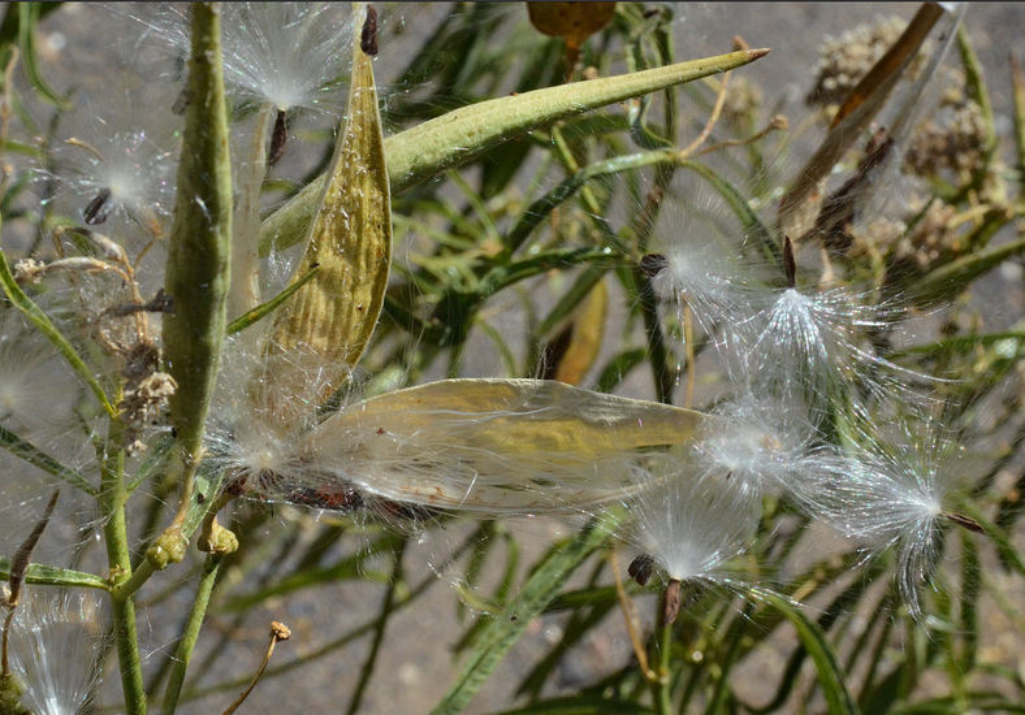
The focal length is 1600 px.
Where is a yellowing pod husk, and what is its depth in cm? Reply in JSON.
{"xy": [338, 256], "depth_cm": 20.5}
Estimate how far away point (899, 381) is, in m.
0.258
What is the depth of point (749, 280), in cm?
25.6
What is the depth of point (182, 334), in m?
0.184
